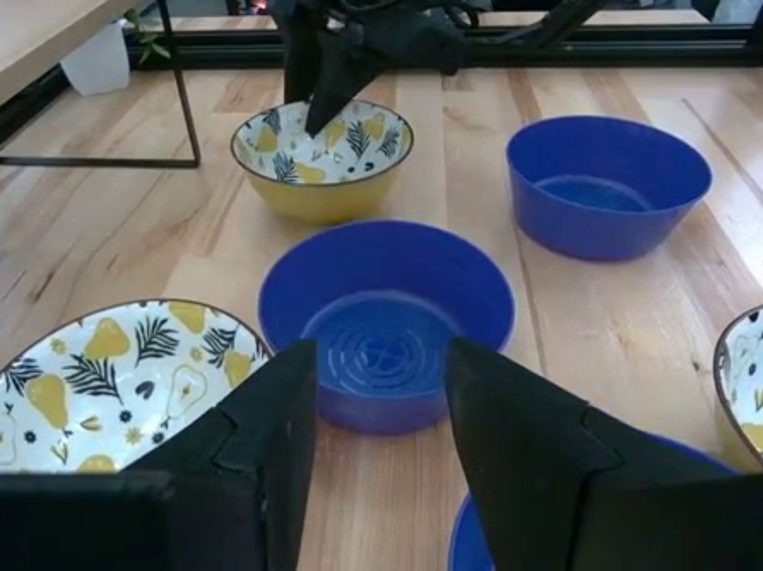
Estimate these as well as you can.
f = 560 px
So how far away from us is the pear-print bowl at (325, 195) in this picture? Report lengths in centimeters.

34.8 cm

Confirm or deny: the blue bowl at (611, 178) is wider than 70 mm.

Yes

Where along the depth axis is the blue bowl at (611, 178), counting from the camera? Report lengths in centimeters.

39.5 cm

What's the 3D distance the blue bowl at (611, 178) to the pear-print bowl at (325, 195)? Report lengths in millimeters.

210 mm

